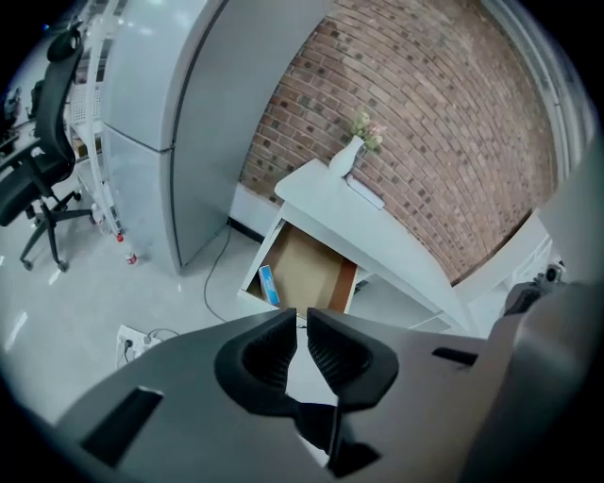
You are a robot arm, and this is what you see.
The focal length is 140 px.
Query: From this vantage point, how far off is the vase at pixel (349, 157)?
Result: approx. 62.8 cm
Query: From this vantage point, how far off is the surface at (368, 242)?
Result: approx. 35.6 cm
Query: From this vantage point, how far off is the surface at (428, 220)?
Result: approx. 82.9 cm
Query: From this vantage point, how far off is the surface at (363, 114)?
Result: approx. 51.0 cm
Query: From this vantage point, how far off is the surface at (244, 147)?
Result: approx. 67.0 cm
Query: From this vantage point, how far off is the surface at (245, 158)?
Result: approx. 81.6 cm
